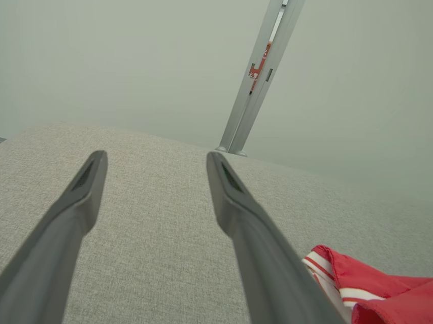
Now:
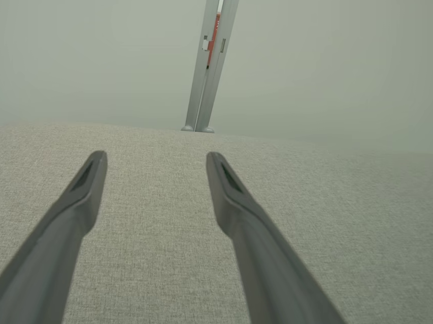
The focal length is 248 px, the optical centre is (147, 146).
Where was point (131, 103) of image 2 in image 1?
[171, 117]
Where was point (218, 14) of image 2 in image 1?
[269, 43]
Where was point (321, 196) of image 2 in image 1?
[357, 236]
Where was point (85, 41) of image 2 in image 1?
[138, 54]
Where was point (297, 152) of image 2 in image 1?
[336, 190]
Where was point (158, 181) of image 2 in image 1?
[202, 196]
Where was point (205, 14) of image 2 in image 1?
[257, 42]
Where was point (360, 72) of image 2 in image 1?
[406, 119]
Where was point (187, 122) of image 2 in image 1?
[221, 143]
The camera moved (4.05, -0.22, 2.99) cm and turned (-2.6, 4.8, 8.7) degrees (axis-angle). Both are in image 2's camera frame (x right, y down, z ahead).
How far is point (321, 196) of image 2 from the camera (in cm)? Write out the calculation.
In image 1: (357, 236)
Lens distortion: too large to triangulate
Estimated depth ≈ 31.1 cm
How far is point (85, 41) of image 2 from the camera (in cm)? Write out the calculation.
In image 1: (138, 54)
Lens distortion: small
With the camera's turn undone = (138, 54) rotated by (2.6, -4.8, -8.7) degrees = (102, 44)
Parallax in x = 102 − 85 = 17 px
Pixels from centre = 102 − 147 = -45 px
Depth = (focal length × move right − pixels from centre × move ahead) ÷ parallax = (248 × 4.05 − (-45) × 2.99) ÷ 17 = (1004.4 − (-134.55)) ÷ 17 = 1138.95 ÷ 17 = 67.0 cm
